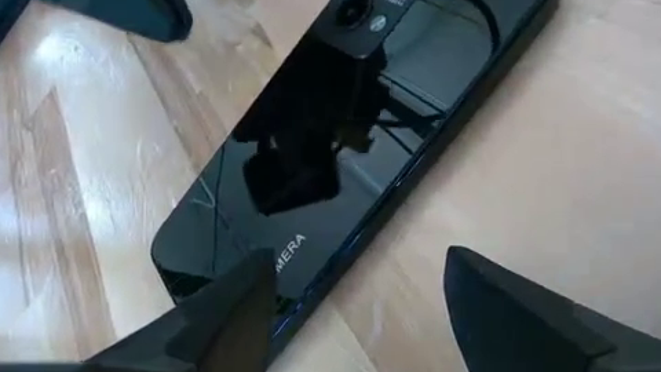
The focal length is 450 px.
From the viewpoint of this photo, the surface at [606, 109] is 12 cm away.
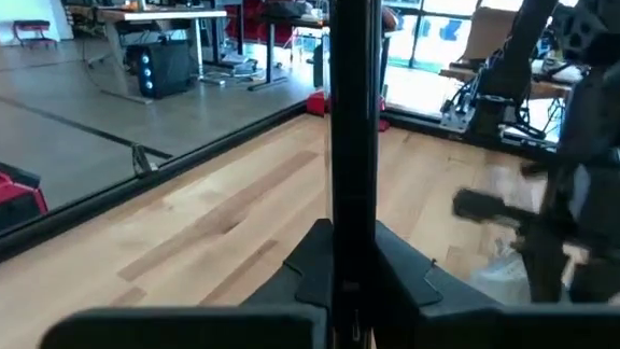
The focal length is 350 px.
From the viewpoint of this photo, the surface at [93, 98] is 340 cm away.
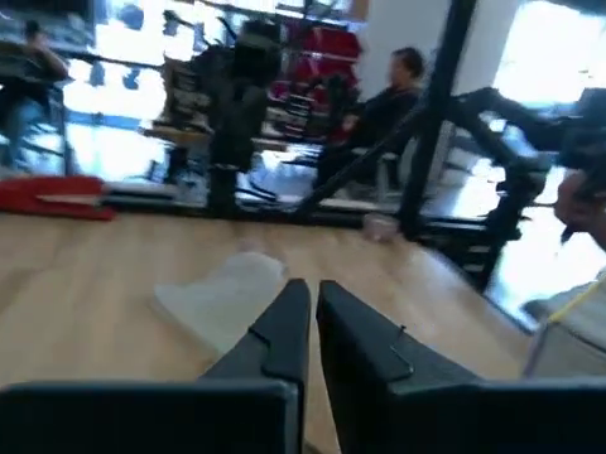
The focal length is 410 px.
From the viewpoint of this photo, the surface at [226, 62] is 52 cm away.
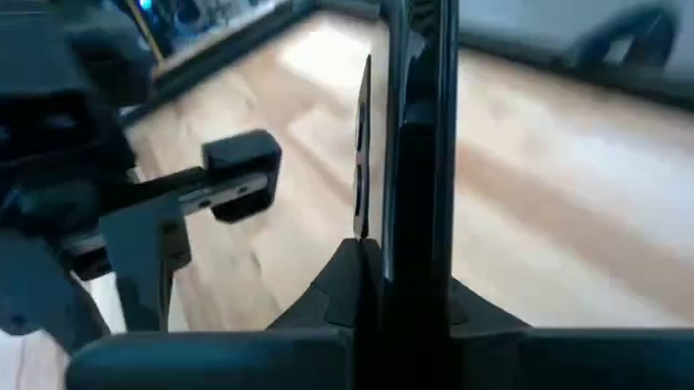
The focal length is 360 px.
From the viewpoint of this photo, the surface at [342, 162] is 31 cm away.
